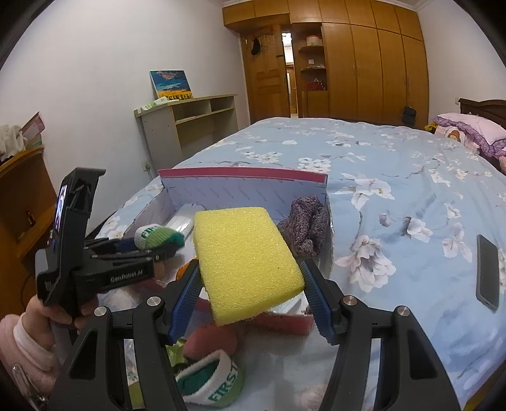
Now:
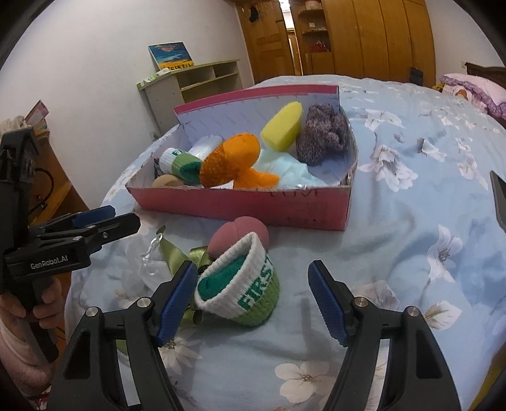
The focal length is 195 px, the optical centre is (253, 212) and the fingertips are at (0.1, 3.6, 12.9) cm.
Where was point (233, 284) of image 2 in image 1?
[203, 389]
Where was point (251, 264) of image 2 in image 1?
[218, 376]
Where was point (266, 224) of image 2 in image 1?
[236, 327]
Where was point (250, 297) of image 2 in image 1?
[217, 394]
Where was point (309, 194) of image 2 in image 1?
[275, 317]
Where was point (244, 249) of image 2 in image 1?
[213, 360]
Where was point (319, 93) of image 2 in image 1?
[306, 180]
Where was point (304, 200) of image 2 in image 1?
[271, 319]
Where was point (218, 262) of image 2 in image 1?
[191, 368]
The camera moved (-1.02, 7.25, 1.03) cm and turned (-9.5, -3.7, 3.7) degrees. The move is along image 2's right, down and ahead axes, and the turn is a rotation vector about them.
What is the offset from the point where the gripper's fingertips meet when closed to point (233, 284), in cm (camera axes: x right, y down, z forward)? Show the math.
Match in image 1: (203, 389)
Lens distortion: too large to triangulate
Estimated depth ≈ 10.5 cm
Right of the camera ≈ -1.1 cm
Down from the camera ≈ 4.1 cm
Offset = (right, down, depth) - fingertips = (-1.1, 4.1, 10.5) - (0.1, 3.6, 12.9) = (-1.2, 0.5, -2.4) cm
Between the fingers? yes
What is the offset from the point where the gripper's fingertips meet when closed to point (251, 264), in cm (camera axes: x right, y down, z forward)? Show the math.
Match in image 1: (218, 376)
Lens distortion: too large to triangulate
Estimated depth ≈ 11.6 cm
Right of the camera = (x - centre x) * depth / focal length = (251 - 253) * 11.6 / 195 = -0.1 cm
Down from the camera = (y - centre y) * depth / focal length = (264 - 212) * 11.6 / 195 = 3.1 cm
Offset = (right, down, depth) - fingertips = (-0.1, 3.1, 11.6) - (0.1, 3.6, 12.9) = (-0.2, -0.5, -1.3) cm
Between the fingers? yes
